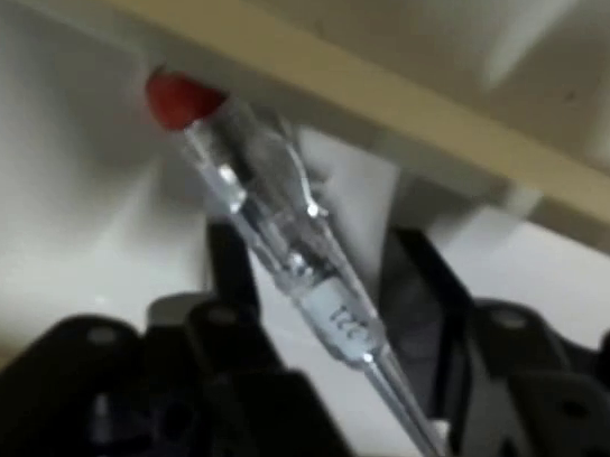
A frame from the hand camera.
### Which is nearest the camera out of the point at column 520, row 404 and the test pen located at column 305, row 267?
The point at column 520, row 404.

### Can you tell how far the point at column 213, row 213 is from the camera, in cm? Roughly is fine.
16 cm.

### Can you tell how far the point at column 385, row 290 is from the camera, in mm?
170 mm.

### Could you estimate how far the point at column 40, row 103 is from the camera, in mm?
143 mm.

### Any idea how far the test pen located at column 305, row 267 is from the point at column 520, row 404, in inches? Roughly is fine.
2 in.

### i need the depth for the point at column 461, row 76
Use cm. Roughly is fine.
16 cm.

